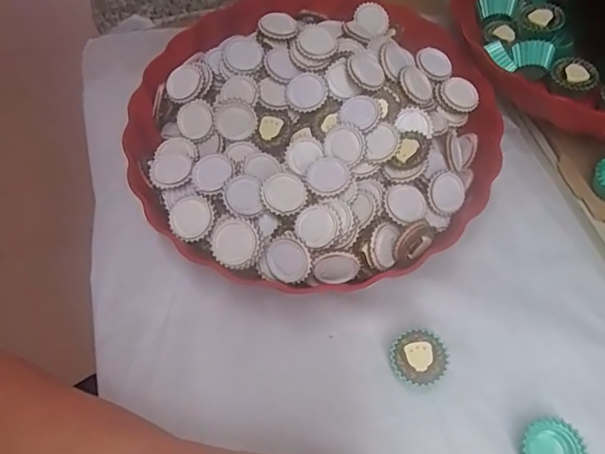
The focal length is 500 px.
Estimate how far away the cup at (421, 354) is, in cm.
29.4
